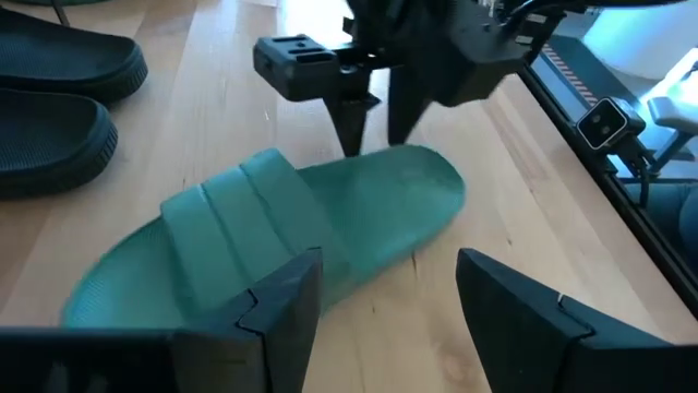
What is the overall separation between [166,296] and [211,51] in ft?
0.94

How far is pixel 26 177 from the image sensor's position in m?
0.21

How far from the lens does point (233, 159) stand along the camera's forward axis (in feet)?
0.93

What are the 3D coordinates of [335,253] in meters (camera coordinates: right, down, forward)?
(-0.009, 0.029, 0.196)

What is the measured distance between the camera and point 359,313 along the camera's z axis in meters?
0.23

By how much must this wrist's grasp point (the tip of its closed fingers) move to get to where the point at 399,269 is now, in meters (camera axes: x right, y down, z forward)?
(0.024, 0.030, 0.145)

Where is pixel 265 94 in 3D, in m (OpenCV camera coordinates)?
(-0.085, -0.104, 0.346)

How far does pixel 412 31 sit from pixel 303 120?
0.500 ft

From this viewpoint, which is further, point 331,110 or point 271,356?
point 331,110

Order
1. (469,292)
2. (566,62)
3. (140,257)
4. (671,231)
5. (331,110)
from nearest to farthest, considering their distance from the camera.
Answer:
(469,292)
(140,257)
(331,110)
(671,231)
(566,62)

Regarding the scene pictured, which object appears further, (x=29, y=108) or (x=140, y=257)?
(x=29, y=108)

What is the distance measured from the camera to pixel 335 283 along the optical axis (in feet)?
0.63

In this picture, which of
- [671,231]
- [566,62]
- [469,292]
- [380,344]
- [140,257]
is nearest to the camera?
[469,292]

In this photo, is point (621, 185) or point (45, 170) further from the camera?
point (621, 185)

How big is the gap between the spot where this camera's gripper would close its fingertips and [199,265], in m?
0.11

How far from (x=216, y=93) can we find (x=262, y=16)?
17.4 cm

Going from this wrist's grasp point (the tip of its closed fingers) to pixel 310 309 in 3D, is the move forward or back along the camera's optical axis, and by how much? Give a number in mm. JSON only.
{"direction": "back", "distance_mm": 23}

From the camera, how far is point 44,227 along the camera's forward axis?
0.21 metres

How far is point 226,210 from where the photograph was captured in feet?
0.65

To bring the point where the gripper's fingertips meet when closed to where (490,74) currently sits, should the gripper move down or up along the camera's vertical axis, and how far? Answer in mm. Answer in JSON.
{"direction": "up", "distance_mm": 89}

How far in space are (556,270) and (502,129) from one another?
18.2 cm

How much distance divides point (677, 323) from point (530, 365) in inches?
12.64

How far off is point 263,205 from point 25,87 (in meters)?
0.21

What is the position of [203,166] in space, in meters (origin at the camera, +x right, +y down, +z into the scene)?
(-0.115, -0.026, 0.272)

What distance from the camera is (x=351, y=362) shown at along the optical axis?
0.21 meters

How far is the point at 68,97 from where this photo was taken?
24.5 centimetres

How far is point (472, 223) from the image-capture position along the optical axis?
300 mm
